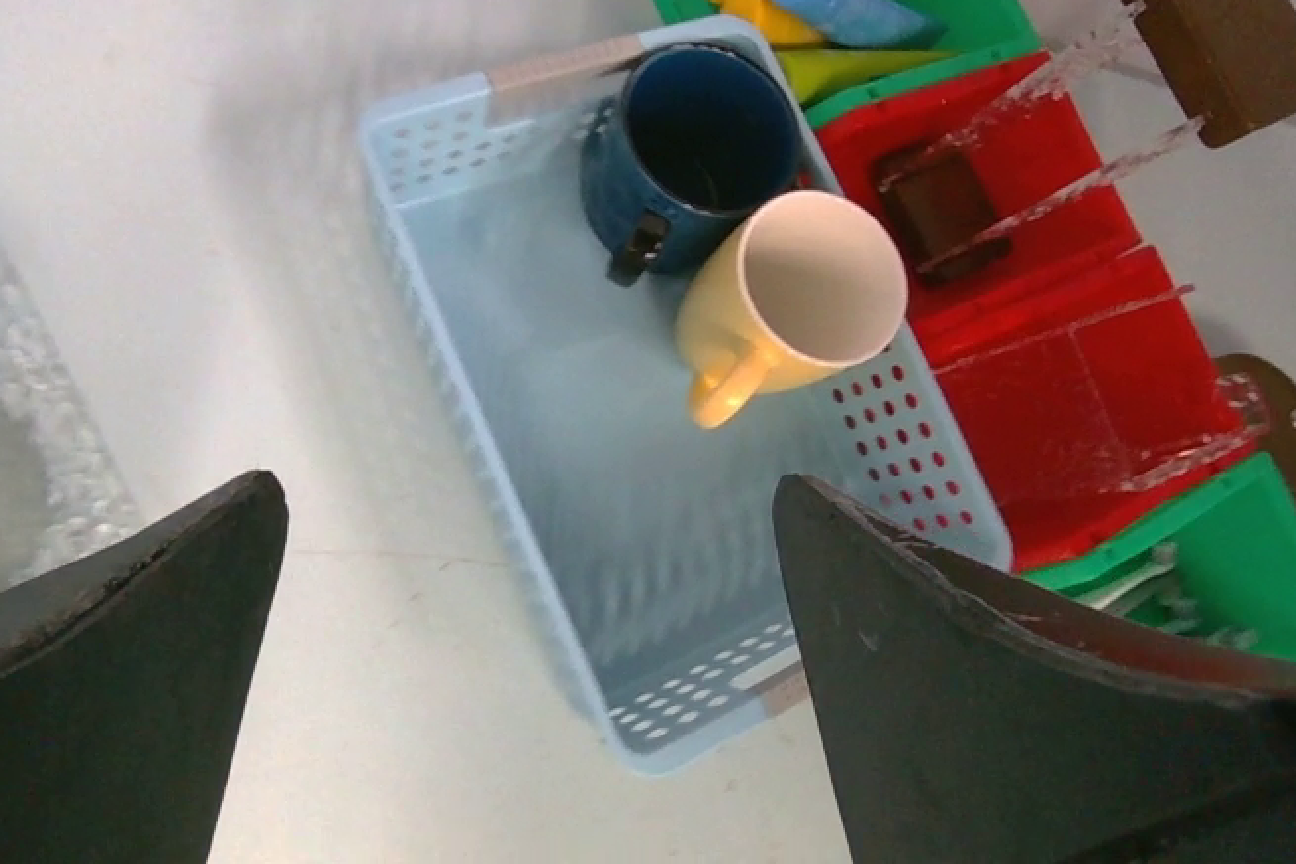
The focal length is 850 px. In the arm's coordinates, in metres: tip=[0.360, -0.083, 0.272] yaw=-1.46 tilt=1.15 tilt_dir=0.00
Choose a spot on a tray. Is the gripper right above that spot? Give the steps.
Tray: pixel (632, 497)
Where the gripper would land: (401, 576)
Offset right in the image ~ 0.114 m
Offset up in the image ~ 0.040 m
Image right, in the arm's axes = (cos(yaw), sin(yaw)) = (cos(-1.46), sin(-1.46)) = (0.111, -0.994)
Image up, in the arm's axes = (-sin(yaw), cos(yaw)) = (0.994, 0.111)
Move = offset right * image right + offset up * image up = 0.114 * (0.111, -0.994) + 0.040 * (0.994, 0.111) = (0.052, -0.109) m
New position = tip + move = (0.360, -0.083) + (0.052, -0.109) = (0.412, -0.192) m
Distance to move = sqrt(0.052**2 + (-0.109)**2) = 0.121 m
Lined up (within 0.02 m)? 0.121 >= 0.02, so no
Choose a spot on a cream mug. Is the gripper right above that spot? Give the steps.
Cream mug: pixel (794, 301)
Where the gripper would land: (401, 576)
Offset right in the image ~ 0.177 m
Offset up in the image ~ 0.126 m
Image right, in the arm's axes = (cos(yaw), sin(yaw)) = (cos(-1.46), sin(-1.46)) = (0.111, -0.994)
Image up, in the arm's axes = (-sin(yaw), cos(yaw)) = (0.994, 0.111)
Move = offset right * image right + offset up * image up = 0.177 * (0.111, -0.994) + 0.126 * (0.994, 0.111) = (0.145, -0.162) m
New position = tip + move = (0.360, -0.083) + (0.145, -0.162) = (0.505, -0.245) m
Distance to move = sqrt(0.145**2 + (-0.162)**2) = 0.217 m
Lined up (within 0.02 m)? 0.217 >= 0.02, so no
